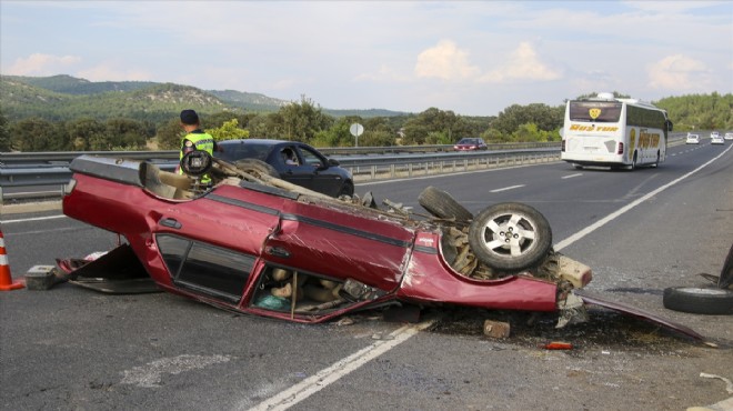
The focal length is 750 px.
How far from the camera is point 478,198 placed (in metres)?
18.5

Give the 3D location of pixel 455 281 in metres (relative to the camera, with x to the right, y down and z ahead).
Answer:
(0.68, 0.57, 5.63)

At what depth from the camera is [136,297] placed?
22.2 ft

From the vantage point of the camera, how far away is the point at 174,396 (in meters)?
4.30

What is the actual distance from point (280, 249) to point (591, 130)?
3171cm

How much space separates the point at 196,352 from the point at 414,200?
12.4m

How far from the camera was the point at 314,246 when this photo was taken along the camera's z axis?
5.76 meters

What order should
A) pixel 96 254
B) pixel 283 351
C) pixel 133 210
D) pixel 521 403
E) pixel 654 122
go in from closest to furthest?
pixel 521 403
pixel 283 351
pixel 133 210
pixel 96 254
pixel 654 122

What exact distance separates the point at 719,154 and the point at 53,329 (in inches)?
2506

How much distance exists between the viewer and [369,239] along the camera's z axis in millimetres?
5824

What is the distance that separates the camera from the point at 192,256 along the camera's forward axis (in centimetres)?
600

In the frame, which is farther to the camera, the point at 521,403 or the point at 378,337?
the point at 378,337

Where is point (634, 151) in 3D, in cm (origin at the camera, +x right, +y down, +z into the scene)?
(1301, -261, 3616)

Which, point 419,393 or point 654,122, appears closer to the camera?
point 419,393

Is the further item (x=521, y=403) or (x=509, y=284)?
(x=509, y=284)

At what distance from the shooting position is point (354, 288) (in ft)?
19.1

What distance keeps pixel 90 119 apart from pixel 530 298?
166 feet

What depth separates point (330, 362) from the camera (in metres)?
4.97

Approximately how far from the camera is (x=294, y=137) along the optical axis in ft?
157

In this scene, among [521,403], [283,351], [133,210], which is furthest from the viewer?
[133,210]

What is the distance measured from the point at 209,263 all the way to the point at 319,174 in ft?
26.4

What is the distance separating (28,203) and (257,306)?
33.6 feet

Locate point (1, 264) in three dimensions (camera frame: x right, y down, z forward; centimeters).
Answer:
(-342, 56, 699)
